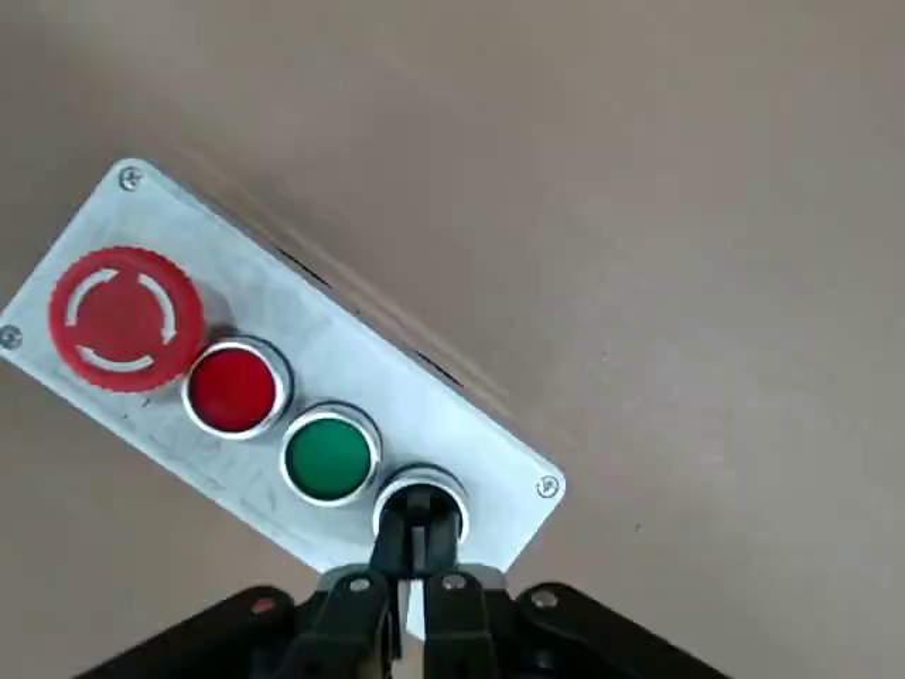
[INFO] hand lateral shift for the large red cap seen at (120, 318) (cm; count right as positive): -7.8
